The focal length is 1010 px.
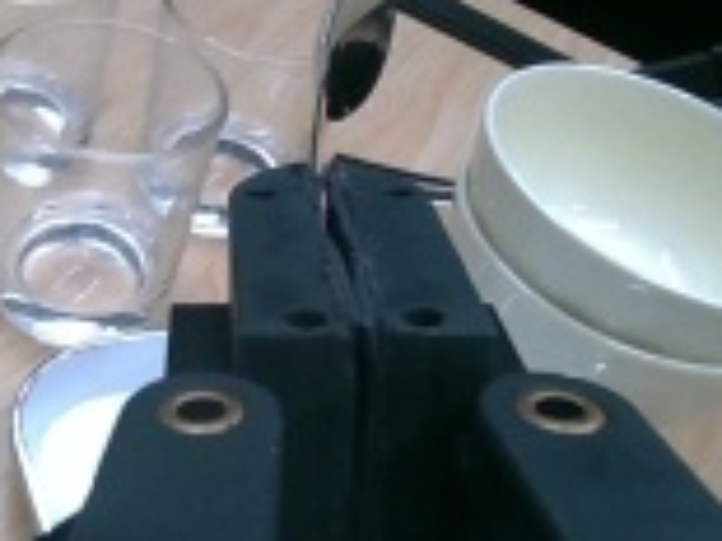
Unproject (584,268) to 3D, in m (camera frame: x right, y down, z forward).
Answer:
(0.061, -0.001, 0.292)

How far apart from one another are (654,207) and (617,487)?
0.333m

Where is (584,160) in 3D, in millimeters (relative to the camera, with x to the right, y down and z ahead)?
(81, -41, 384)

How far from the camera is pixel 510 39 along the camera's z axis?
56.4 cm

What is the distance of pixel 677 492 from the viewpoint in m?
0.067

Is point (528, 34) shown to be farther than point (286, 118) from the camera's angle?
Yes

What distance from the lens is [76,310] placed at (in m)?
0.310

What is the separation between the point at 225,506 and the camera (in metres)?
0.064

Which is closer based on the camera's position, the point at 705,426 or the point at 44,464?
the point at 44,464

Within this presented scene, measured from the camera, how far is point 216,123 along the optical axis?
289 mm

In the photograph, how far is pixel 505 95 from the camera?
34.0 cm

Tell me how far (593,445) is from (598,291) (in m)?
0.227

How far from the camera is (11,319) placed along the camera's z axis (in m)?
0.317

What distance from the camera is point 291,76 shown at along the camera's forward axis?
0.331 meters

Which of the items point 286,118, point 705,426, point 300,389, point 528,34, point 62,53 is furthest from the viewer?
point 528,34

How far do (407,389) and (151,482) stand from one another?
0.024 meters

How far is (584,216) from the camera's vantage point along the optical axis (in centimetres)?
39.0

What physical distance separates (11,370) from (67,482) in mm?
49

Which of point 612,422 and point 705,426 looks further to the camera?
point 705,426

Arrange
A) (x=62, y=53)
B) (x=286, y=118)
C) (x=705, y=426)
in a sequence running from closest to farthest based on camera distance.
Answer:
(x=62, y=53)
(x=286, y=118)
(x=705, y=426)

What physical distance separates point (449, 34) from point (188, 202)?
0.962ft

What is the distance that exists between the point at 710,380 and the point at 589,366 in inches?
1.30

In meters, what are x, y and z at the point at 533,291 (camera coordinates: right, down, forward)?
(0.049, 0.006, 0.307)
